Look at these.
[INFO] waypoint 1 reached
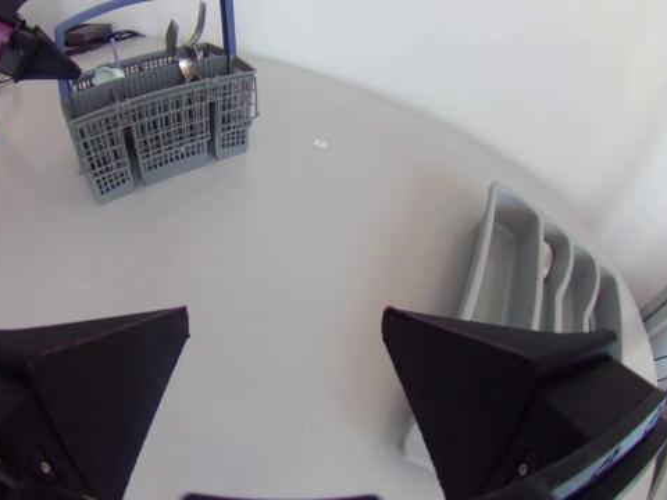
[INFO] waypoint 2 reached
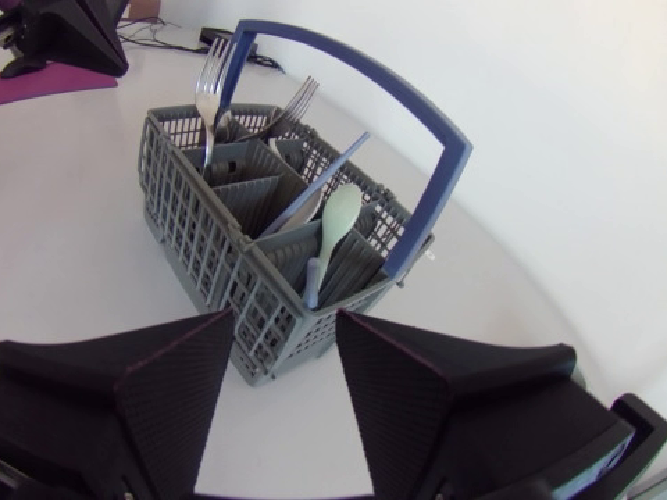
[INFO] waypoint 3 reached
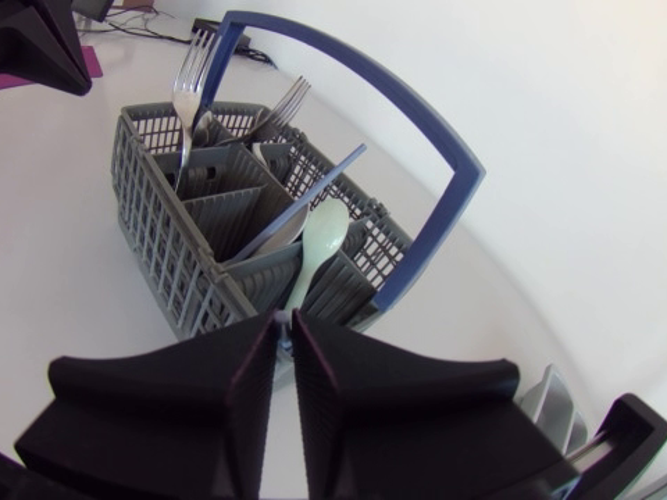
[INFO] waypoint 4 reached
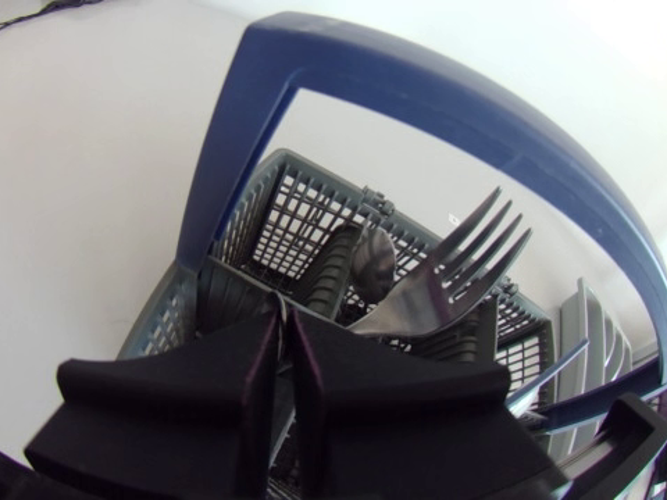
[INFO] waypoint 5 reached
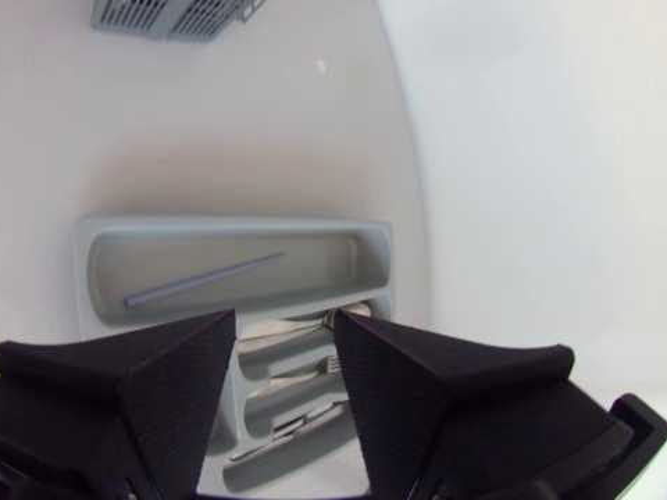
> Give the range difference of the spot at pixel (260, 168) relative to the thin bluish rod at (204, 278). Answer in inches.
The spot at pixel (260, 168) is 2.3 inches farther back.
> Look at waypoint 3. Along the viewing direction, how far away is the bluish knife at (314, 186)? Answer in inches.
The depth is 7.0 inches.
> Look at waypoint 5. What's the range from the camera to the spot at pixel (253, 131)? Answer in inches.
Depth: 12.7 inches.
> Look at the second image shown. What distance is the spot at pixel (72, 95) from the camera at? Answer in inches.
The depth is 14.8 inches.
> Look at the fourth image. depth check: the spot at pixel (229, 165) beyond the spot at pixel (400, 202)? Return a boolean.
false
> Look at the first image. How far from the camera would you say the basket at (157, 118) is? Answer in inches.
Looks like 10.6 inches.
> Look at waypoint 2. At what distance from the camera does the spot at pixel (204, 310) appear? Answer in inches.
Roughly 8.9 inches.
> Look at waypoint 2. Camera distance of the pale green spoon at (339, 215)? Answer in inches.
About 7.9 inches from the camera.
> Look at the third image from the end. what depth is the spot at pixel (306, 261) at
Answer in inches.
Close to 7.4 inches.
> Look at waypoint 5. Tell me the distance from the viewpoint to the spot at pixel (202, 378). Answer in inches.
Somewhere near 3.5 inches.
